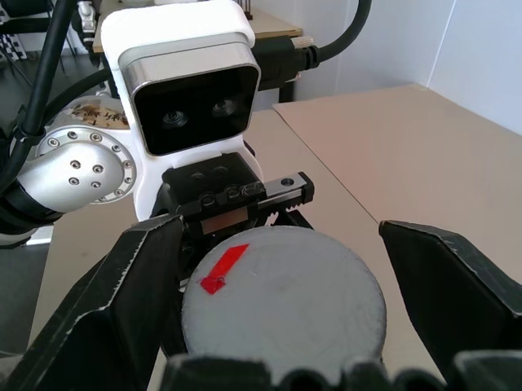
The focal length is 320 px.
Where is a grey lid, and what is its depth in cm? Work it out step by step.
Position in the image: (285, 297)
Edge pixels: (182, 304), (385, 304)
Size in pixels = 385 - 182 = 203 px
True size ≈ 5.3 cm
Depth = focal length · true size / size in pixels = 320 · 5.3 / 203 = 8.4 cm
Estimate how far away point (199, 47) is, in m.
0.10
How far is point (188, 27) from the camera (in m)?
0.10
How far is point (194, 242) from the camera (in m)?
0.13
